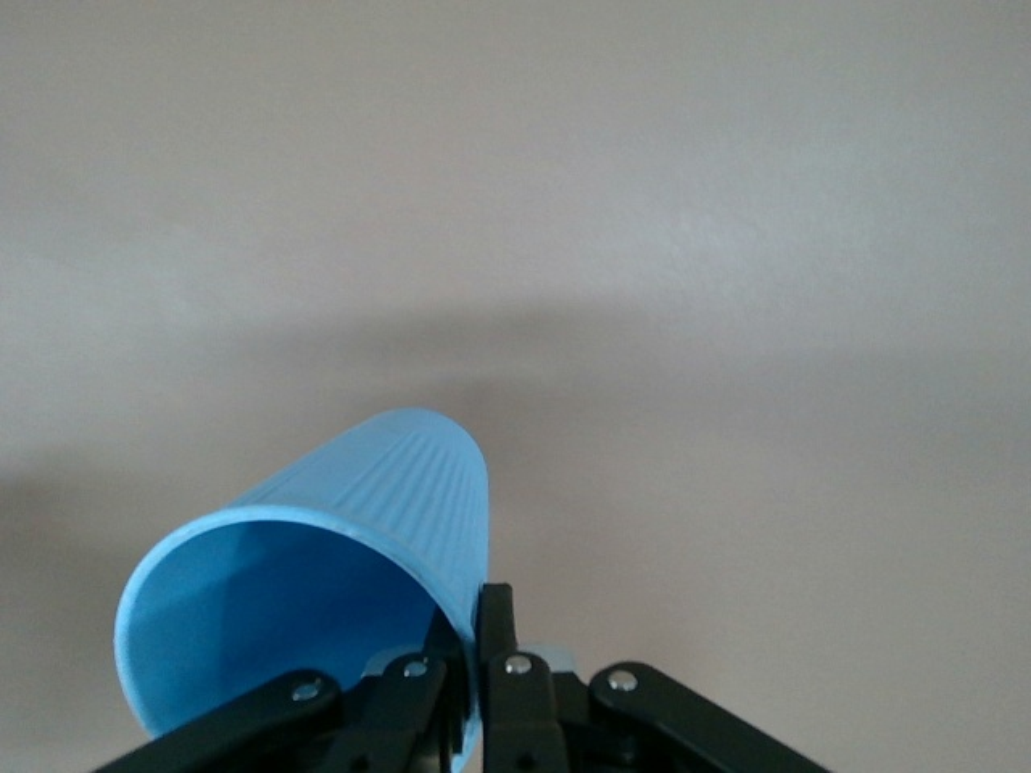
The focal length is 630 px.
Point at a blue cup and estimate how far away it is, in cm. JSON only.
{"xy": [327, 570], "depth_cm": 21.5}
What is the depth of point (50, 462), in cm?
51.0
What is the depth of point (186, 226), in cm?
45.9
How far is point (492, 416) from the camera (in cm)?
45.4
